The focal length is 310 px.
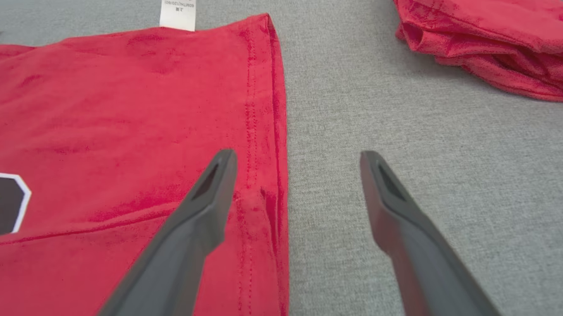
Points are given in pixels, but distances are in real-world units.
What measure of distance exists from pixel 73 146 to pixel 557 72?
31.2 cm

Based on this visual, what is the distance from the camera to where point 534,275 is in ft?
0.47

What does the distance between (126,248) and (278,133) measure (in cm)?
10.0

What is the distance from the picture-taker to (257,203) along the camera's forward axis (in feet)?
0.52

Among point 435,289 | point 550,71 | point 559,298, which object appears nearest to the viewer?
point 435,289

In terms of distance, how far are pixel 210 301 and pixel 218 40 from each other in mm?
180

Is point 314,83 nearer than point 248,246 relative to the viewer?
No

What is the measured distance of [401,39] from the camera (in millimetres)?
241

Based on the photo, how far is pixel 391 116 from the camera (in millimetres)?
197

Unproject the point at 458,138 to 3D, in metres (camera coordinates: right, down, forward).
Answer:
(0.107, -0.012, 0.186)

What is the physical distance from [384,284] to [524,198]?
9.3cm

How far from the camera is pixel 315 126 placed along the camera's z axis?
7.65 inches

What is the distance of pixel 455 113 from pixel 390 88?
0.143ft

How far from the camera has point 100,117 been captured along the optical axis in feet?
0.68

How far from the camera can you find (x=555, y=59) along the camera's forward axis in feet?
0.62

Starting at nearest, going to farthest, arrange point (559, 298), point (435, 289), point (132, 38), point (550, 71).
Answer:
point (435, 289)
point (559, 298)
point (550, 71)
point (132, 38)

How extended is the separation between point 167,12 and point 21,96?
0.12 meters

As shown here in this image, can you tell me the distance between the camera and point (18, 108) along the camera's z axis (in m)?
0.21

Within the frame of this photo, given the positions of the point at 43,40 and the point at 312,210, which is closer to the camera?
the point at 312,210

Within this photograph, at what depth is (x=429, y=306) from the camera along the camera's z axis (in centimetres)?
6.2

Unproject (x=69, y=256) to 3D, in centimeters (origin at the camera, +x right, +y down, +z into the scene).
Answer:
(-10.3, 4.8, 15.4)

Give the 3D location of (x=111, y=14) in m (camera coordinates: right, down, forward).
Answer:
(-0.164, -0.138, 0.290)

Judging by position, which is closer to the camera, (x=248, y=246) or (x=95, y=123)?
(x=248, y=246)
